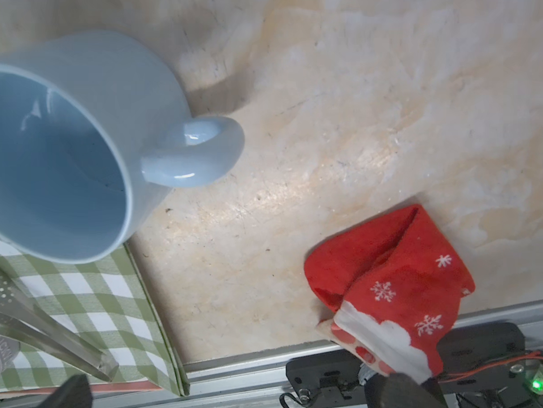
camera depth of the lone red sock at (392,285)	0.21 metres
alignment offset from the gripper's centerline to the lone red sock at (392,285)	right: 0.11 metres, then down: 0.05 metres
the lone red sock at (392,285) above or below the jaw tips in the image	above
